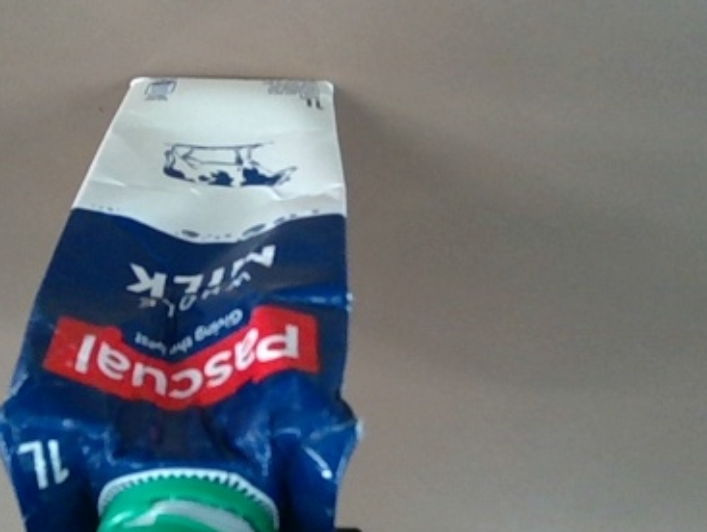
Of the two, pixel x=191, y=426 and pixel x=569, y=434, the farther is pixel x=569, y=434.
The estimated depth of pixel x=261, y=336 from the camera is thirteen centimetres.
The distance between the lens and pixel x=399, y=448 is thirty-six centimetres.
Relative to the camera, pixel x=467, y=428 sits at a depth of thirty-six centimetres.
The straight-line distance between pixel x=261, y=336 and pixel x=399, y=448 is twenty-five centimetres.
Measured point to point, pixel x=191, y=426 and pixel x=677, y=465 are thirty-two centimetres apart.
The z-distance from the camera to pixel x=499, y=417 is thirty-six centimetres.
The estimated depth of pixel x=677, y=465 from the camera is thirty-seven centimetres.
